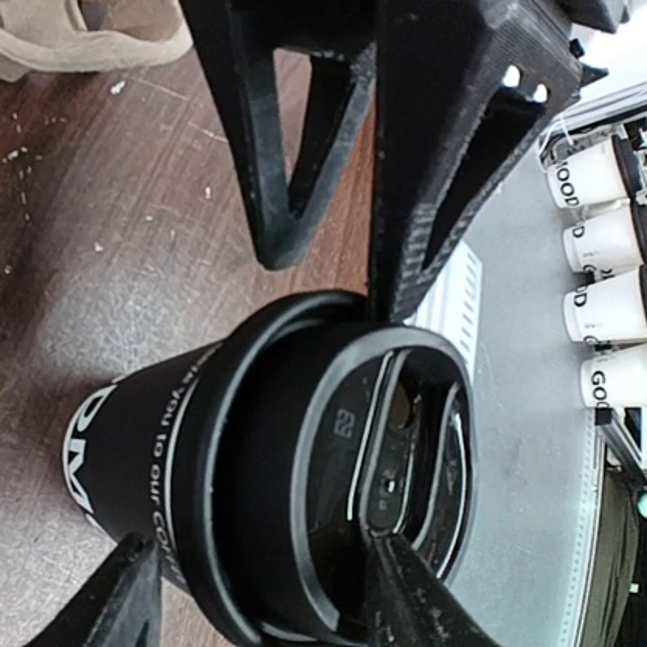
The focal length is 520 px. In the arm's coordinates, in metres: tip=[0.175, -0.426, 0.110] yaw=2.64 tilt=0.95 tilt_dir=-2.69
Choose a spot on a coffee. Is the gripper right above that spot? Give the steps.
Coffee: at (259, 477)
Going straight down, the gripper lands at: (263, 561)
Error right in the picture ≈ -0.010 m
Error up in the picture ≈ 0.018 m
Picture right, in the arm's axes = (cos(yaw), sin(yaw)) = (cos(2.64), sin(2.64)) = (-0.877, 0.481)
Picture up, in the arm's axes = (-sin(yaw), cos(yaw)) = (-0.481, -0.877)
Move = error right × picture right + error up × picture up = -0.010 × (-0.877, 0.481) + 0.018 × (-0.481, -0.877) = (0.000, -0.021) m
Goal = tip + move = (0.175, -0.426) + (0.000, -0.021) = (0.175, -0.447) m
Distance to move = √(0.000² + (-0.021)²) = 0.021 m
Lined up (within 0.02 m)? 0.021 ≥ 0.02, so no
